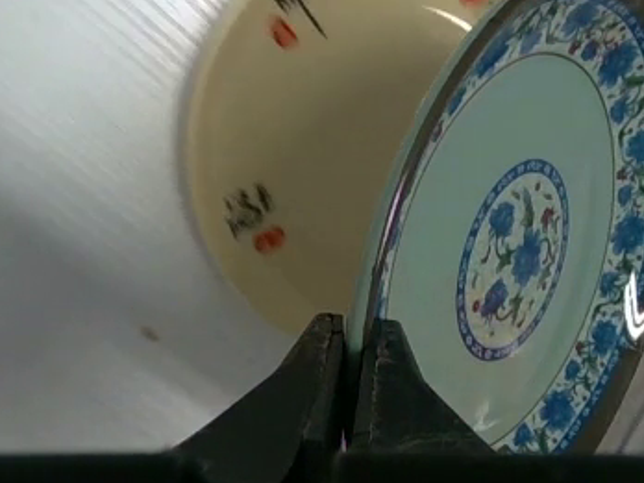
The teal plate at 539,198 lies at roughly 19.1 centimetres from the camera.
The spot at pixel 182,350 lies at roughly 25.3 centimetres from the camera.
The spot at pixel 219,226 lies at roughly 24.5 centimetres from the camera.
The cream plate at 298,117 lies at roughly 24.4 centimetres from the camera.
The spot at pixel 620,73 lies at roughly 18.9 centimetres from the camera.
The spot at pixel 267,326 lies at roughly 25.8 centimetres from the camera.
